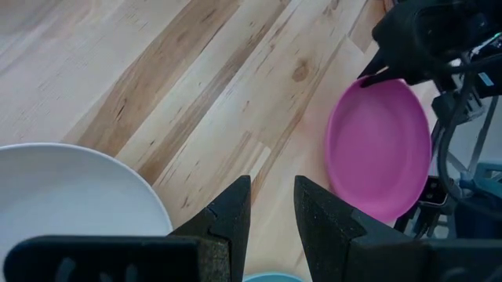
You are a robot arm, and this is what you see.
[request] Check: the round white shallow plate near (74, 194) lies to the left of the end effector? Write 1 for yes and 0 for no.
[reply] 1
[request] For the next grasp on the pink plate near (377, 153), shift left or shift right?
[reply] Right!
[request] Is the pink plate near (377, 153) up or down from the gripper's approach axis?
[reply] Move the gripper down.
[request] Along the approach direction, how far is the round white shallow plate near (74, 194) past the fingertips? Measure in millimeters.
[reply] Close to 99 millimetres.
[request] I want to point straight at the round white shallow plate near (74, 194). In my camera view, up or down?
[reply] Down, in its own frame.
